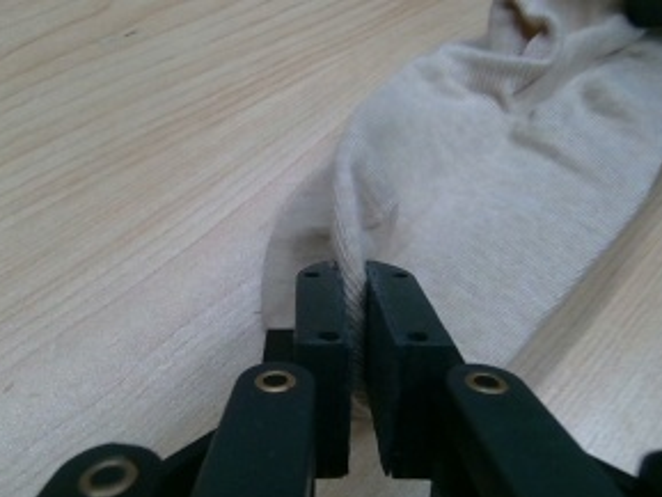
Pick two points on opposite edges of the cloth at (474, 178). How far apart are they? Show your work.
True span ≈ 8.7 cm
Opposite edges: (368, 99), (589, 263)
Span in the image = √((589 − 368)² + (263 − 99)²) = 275 px
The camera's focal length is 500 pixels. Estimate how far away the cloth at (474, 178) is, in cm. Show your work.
Distance from the camera = focal length × true span ÷ span in the image = 500 × 8.7 ÷ 275 = 15.8 cm
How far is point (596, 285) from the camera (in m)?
0.157
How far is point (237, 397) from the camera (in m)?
0.068
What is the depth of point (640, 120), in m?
0.178
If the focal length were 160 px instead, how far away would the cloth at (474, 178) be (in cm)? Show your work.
Distance from the camera = focal length × true span ÷ span in the image = 160 × 8.7 ÷ 275 = 5.1 cm
